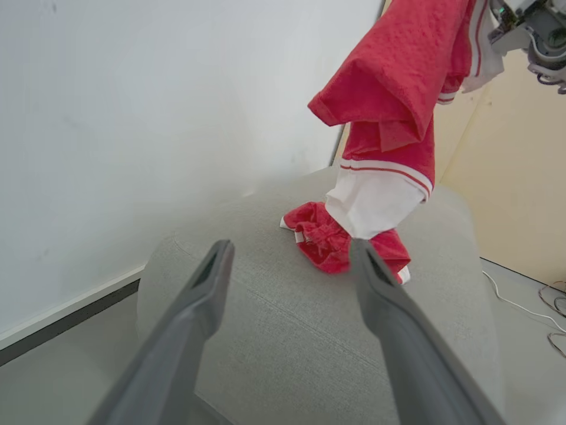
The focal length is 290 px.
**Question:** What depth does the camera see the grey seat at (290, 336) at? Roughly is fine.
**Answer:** ~14 inches.

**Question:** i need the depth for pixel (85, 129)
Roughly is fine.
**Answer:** ~19 inches.

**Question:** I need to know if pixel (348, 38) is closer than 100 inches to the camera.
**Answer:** Yes.

